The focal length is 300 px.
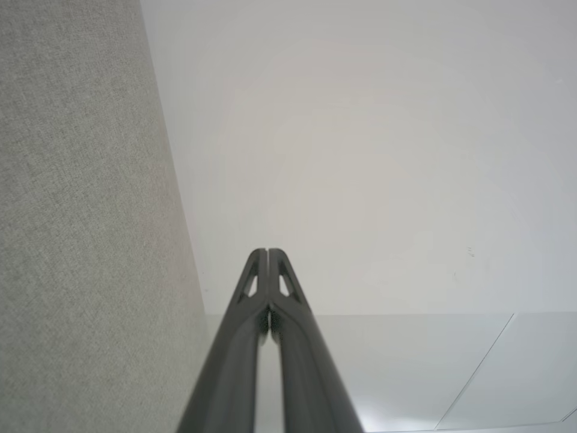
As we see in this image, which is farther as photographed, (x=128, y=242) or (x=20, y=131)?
(x=128, y=242)

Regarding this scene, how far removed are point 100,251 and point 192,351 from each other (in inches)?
12.16

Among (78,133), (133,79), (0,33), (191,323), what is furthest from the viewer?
(191,323)

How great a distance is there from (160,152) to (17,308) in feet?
0.751

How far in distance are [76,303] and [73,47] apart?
0.173 m

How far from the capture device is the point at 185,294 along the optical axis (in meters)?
0.424

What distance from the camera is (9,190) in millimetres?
139

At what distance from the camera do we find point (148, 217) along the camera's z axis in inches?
11.64

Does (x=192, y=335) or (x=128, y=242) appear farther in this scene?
(x=192, y=335)

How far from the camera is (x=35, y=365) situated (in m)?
0.155

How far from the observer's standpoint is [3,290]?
5.35 inches

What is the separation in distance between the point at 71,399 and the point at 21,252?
0.110 m

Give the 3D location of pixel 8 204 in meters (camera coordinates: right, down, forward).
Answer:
(-0.143, -0.006, 0.138)

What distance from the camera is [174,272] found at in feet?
1.239

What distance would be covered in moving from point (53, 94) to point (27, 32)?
3.4 centimetres

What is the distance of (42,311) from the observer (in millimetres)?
160

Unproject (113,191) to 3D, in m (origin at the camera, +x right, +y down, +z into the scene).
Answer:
(-0.142, -0.021, 0.230)

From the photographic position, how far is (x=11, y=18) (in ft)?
0.445

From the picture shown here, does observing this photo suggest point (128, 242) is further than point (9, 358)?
Yes

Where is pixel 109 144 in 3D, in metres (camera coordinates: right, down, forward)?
(-0.144, -0.058, 0.225)

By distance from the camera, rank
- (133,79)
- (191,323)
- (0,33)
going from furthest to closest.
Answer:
(191,323), (133,79), (0,33)

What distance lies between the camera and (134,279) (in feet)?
0.875

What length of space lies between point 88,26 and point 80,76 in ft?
0.142
